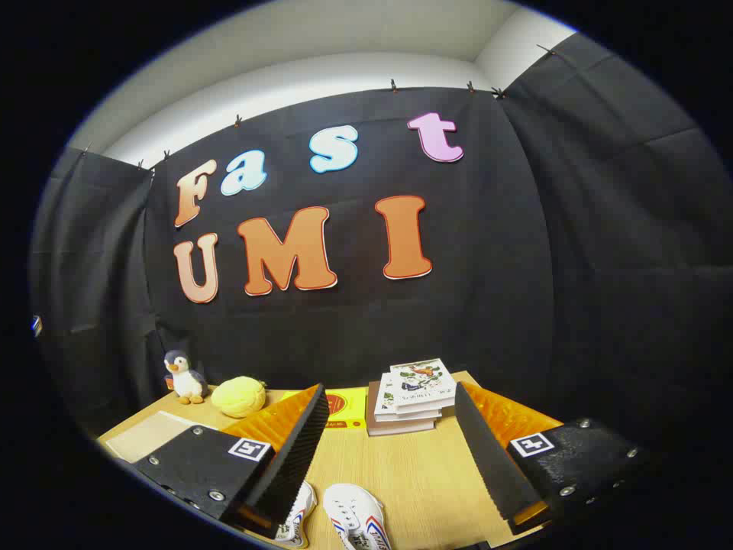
For this image, is the yellow plush at (239,396) less than 30 centimeters away from the camera? No.
How far is pixel (270,151) from me, looking through this camera? [centimeters] Roughly 87 centimeters.
What's the camera's distance to the yellow flat box at (344,409)? [centimeters] The yellow flat box at (344,409) sits about 54 centimeters away.
Find the depth of pixel (289,221). [centimeters] That's 86 centimeters.
Is the gap between the camera and pixel (473,116) smaller than 200 centimeters? Yes.
